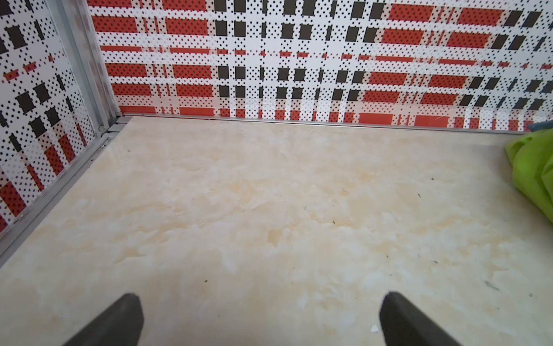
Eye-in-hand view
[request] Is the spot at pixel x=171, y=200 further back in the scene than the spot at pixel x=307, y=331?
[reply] Yes.
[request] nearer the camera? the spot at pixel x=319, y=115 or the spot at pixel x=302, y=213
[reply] The spot at pixel x=302, y=213.
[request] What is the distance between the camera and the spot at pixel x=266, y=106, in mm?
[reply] 491 millimeters.
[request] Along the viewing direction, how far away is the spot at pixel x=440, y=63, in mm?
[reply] 465 millimeters.
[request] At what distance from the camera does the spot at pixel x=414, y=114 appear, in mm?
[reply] 523 millimeters.
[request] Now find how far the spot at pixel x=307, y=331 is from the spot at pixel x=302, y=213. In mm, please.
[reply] 116 millimeters.
